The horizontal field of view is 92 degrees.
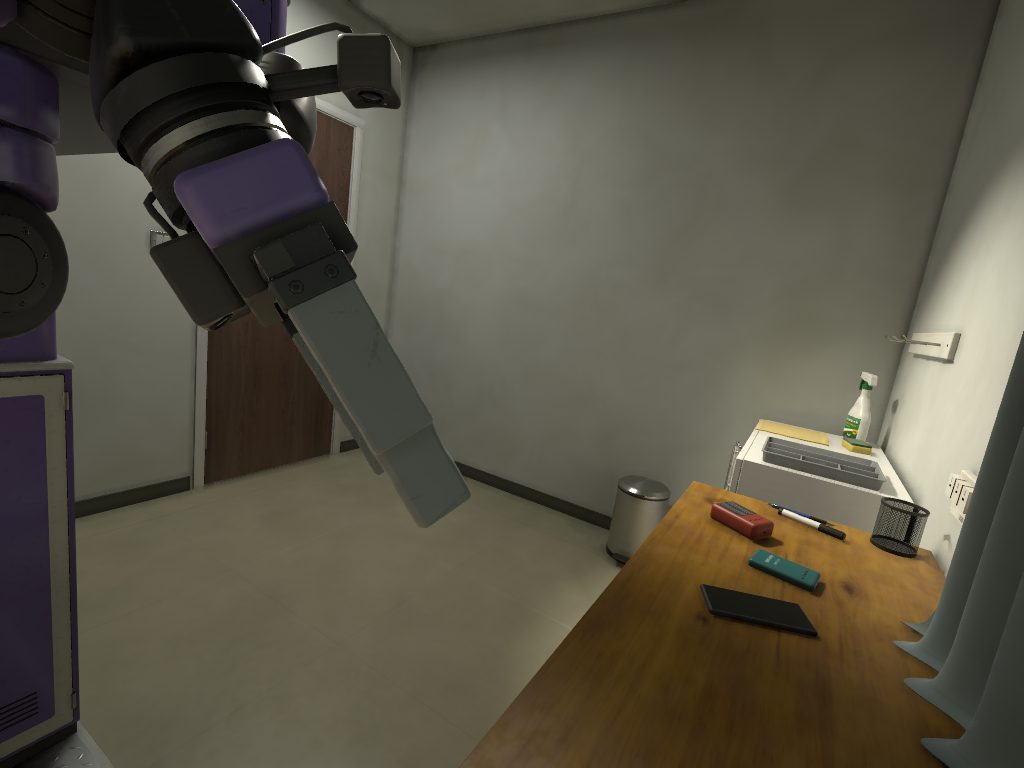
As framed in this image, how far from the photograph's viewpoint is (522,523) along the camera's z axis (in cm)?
262.4

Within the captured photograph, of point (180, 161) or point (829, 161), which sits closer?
point (180, 161)

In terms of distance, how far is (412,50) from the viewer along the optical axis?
3.101 m

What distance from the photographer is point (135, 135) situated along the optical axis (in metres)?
0.194

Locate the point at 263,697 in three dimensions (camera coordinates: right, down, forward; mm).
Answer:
(-686, 865, 1367)

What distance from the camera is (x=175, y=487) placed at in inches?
95.26

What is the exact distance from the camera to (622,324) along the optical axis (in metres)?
2.558

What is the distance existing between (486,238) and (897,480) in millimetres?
2277

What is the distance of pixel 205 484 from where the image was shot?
8.429ft

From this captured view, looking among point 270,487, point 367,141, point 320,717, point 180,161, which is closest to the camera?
point 180,161

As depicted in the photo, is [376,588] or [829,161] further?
[829,161]

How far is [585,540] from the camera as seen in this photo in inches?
99.68

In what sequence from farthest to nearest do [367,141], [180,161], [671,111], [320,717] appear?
[367,141] > [671,111] > [320,717] > [180,161]

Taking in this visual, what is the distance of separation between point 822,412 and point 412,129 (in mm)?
2829

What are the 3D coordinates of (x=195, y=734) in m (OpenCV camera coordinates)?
(-0.790, 0.875, 1.236)

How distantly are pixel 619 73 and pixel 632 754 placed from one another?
2.776m

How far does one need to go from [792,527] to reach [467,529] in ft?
5.482

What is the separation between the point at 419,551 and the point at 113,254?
177.6 cm

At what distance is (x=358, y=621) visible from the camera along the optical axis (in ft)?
5.631

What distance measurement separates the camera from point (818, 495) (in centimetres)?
135.2

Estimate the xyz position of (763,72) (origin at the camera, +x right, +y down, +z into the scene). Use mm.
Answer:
(1088, -1347, 2142)

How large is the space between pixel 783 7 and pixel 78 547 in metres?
3.586

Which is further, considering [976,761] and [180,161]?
[976,761]
